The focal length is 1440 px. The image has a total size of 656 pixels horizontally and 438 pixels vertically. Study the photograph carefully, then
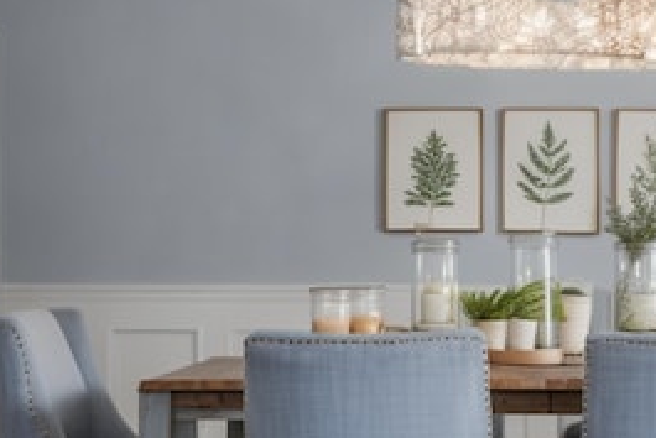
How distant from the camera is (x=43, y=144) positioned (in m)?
6.06

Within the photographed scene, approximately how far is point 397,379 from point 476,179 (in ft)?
10.9

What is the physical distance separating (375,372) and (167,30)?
145 inches

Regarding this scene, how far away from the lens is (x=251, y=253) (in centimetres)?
596

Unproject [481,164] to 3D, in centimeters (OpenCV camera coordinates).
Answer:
(63, -22, 585)

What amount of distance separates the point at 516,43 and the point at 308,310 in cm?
258

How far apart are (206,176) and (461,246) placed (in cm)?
109

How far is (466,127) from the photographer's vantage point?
19.2 ft

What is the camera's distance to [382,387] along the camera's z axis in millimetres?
2601

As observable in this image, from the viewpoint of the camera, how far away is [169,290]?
5976 mm

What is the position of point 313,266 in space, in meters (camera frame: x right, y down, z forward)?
(-0.06, 0.19, 5.93)

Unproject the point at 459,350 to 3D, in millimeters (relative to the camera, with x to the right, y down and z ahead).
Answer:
(238, 239, 2605)

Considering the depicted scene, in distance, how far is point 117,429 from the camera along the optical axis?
3886mm

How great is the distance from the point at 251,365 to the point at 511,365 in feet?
2.84

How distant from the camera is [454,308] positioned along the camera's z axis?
11.4 feet

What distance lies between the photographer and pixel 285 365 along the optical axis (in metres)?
2.63

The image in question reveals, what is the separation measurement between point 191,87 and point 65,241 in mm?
814

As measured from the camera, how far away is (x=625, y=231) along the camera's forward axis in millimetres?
3402
